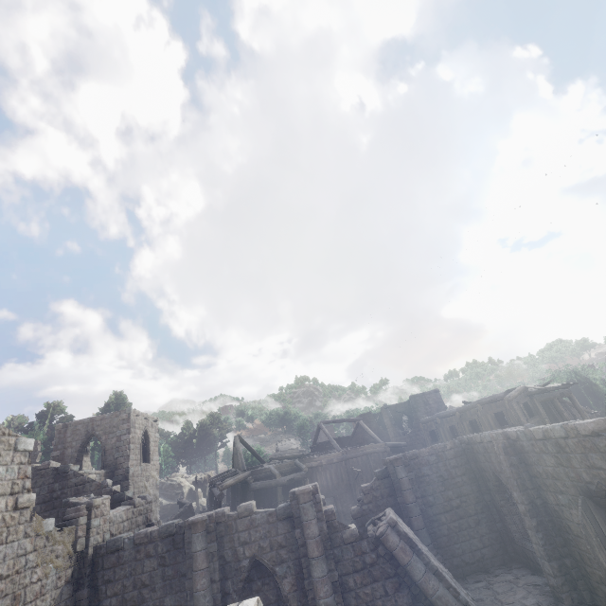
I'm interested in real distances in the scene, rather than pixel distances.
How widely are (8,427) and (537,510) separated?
70907 millimetres

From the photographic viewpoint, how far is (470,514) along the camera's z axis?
55.2 feet

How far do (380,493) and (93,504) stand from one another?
47.7 feet

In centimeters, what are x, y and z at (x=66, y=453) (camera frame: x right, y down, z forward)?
(-1904, 1210, 2442)

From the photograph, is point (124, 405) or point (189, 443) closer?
point (124, 405)

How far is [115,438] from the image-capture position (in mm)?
25016

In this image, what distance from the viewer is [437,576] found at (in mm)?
11766

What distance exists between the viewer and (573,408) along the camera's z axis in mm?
25469

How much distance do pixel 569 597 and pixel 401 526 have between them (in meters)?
6.36

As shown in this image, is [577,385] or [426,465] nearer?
[426,465]

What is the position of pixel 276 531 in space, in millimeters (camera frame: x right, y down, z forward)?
(-1108, 9734, 12898)

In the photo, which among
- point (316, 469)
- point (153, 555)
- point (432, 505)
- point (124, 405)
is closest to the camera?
point (153, 555)

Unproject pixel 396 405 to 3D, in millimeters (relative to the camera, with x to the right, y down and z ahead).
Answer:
(13130, 14463, 42656)

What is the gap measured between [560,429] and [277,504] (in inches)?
786

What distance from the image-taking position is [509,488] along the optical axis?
14.8 meters

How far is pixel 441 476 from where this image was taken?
698 inches

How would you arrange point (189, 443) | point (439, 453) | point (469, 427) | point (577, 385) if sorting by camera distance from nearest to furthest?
point (439, 453) → point (469, 427) → point (577, 385) → point (189, 443)

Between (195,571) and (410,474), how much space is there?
11.9 metres

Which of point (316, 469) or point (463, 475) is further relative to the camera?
point (316, 469)

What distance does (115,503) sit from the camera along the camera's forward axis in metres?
17.9

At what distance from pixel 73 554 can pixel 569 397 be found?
103ft

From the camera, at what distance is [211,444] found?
64.9m

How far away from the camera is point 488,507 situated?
16859 millimetres
